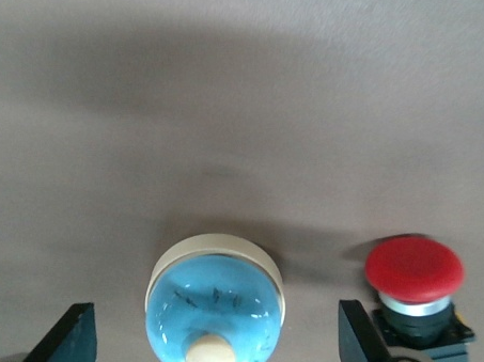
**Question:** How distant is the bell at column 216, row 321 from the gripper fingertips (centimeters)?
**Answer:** 0.7 cm

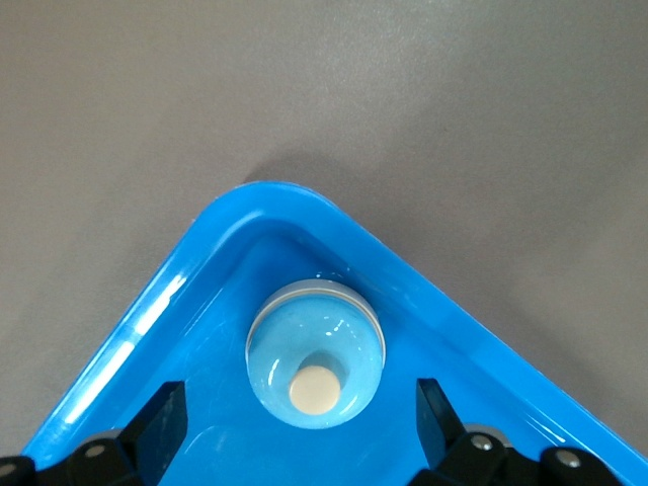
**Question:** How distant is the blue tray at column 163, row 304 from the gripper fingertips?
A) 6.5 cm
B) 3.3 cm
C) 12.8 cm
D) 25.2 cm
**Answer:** A) 6.5 cm

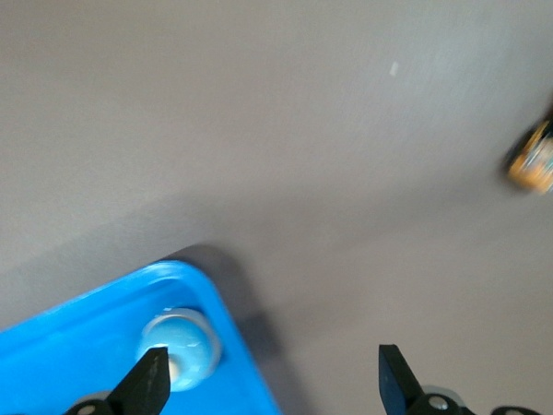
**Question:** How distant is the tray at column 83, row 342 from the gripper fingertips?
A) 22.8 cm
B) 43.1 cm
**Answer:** A) 22.8 cm

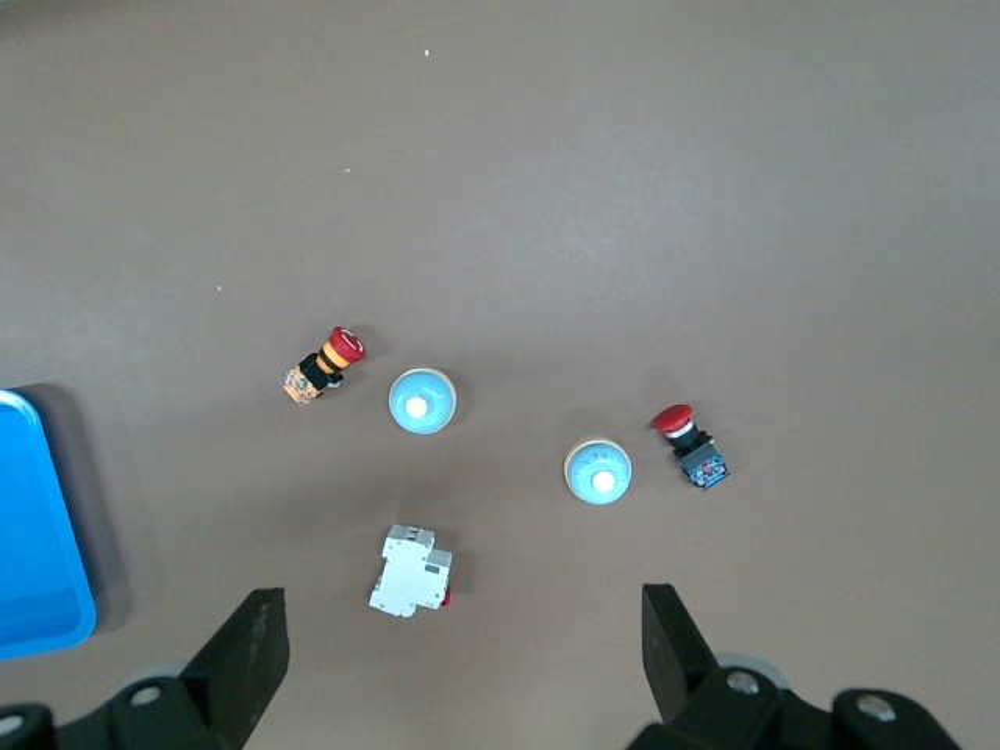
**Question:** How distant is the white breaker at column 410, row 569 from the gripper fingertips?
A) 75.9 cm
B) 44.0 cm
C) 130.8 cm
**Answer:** B) 44.0 cm

